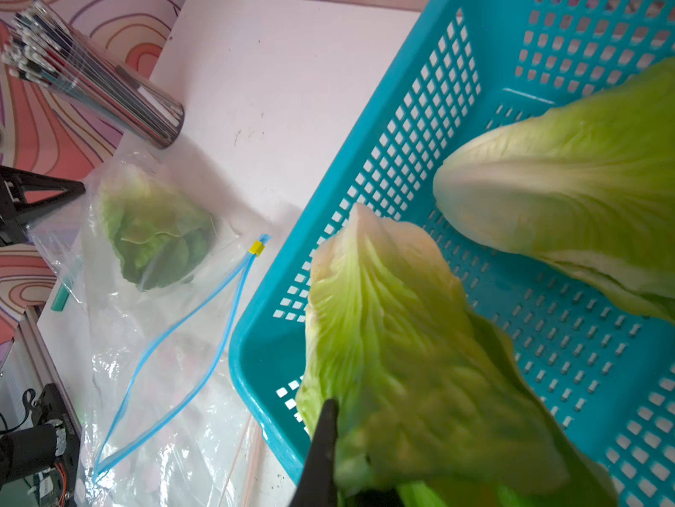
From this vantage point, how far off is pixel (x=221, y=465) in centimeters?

33.0

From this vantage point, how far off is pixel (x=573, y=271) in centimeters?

17.0

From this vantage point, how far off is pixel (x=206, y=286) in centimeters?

39.1

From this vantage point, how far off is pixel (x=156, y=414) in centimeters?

39.0

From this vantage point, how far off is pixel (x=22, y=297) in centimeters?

59.5

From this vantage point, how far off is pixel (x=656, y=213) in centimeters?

13.6

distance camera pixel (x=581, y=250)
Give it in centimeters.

16.2

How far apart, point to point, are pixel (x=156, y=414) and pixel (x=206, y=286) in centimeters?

17.6

